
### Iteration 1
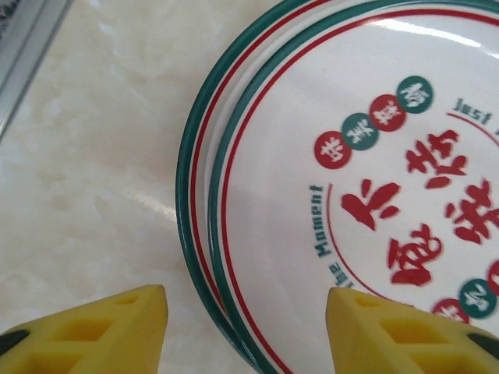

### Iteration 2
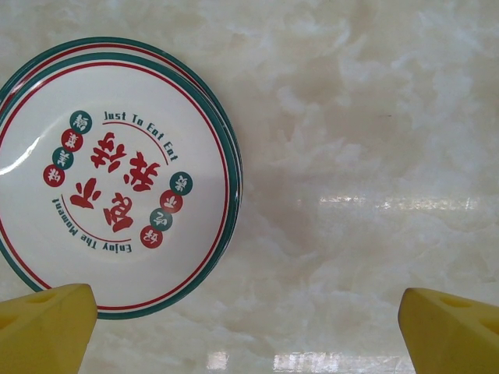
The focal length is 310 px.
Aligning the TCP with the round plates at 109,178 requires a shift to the left.
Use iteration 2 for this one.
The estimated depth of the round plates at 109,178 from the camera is twenty-two centimetres.
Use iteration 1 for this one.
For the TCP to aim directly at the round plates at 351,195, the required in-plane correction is four centimetres right and one centimetre up.
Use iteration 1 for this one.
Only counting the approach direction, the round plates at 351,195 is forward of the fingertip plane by five centimetres.
